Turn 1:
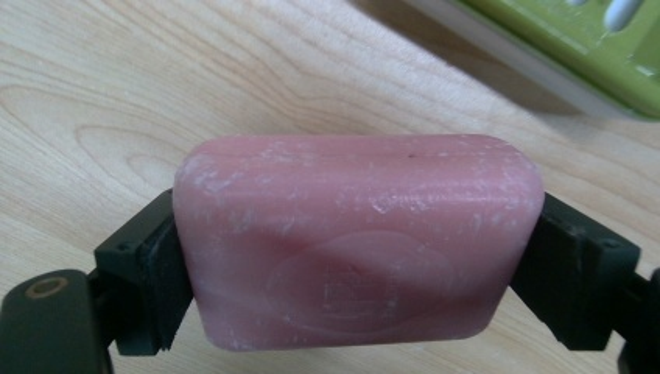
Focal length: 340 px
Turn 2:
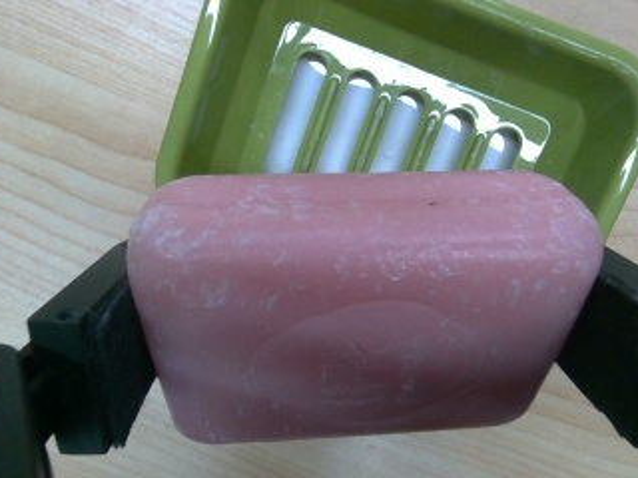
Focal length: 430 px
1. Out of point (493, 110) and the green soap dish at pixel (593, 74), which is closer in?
the green soap dish at pixel (593, 74)
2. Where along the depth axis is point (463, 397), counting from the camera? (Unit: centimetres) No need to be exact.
approx. 8 cm
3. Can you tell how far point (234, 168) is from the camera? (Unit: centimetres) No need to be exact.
approx. 15 cm
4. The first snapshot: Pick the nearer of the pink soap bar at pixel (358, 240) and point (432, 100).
the pink soap bar at pixel (358, 240)
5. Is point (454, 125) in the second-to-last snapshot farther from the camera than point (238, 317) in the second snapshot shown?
yes
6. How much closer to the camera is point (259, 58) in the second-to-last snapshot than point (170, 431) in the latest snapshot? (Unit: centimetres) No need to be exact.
5 cm
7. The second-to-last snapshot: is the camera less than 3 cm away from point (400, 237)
no
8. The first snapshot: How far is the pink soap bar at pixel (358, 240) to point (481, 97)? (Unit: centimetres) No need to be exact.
approx. 10 cm
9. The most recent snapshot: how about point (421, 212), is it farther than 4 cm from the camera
yes
